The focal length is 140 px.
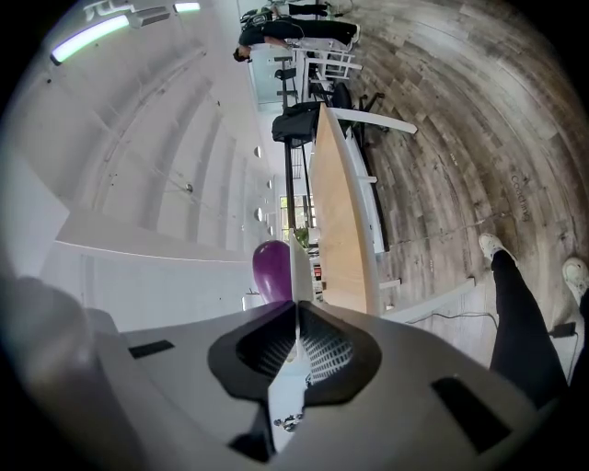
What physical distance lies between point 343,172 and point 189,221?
152.68 inches

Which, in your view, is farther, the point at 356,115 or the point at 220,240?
the point at 220,240

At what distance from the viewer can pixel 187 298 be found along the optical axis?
8.439 feet

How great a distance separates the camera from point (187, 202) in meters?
2.939

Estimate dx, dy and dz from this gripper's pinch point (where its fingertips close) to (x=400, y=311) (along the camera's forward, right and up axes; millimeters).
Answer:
(254, 349, -204)

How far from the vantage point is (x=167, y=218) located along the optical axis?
2330 millimetres

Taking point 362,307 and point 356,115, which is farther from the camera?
point 356,115

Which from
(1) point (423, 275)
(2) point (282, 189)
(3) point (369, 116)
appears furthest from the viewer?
(2) point (282, 189)

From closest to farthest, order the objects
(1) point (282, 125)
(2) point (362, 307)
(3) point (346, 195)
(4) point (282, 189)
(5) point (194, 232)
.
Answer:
(2) point (362, 307)
(3) point (346, 195)
(1) point (282, 125)
(5) point (194, 232)
(4) point (282, 189)

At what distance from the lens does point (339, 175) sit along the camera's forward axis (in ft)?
1.789

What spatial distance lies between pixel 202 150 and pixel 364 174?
4.535m

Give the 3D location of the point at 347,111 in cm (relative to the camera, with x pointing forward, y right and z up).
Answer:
(65.3, 30.4, 74.1)

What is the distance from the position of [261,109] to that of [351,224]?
6855 millimetres

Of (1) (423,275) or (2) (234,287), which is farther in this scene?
(2) (234,287)

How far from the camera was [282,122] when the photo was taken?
139.0 cm

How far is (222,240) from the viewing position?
4504 millimetres

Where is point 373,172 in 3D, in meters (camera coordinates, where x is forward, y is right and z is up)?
(1.375, 0.854, 0.690)

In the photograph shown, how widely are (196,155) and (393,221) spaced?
15.499 feet

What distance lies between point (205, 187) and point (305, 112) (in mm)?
3719

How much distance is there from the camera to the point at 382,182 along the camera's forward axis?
1.239 meters

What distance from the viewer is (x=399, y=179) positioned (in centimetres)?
98.5

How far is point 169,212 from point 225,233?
2.456 metres

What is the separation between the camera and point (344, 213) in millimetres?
526

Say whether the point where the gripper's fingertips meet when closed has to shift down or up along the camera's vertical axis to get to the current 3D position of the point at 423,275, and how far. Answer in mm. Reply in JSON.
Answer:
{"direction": "down", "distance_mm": 254}

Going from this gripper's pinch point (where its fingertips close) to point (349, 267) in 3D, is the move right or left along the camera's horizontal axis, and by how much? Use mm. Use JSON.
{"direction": "right", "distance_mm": 208}

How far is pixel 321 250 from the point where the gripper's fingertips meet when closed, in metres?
0.951

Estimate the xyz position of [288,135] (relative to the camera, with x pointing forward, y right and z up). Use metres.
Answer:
(1.455, -0.103, 1.173)
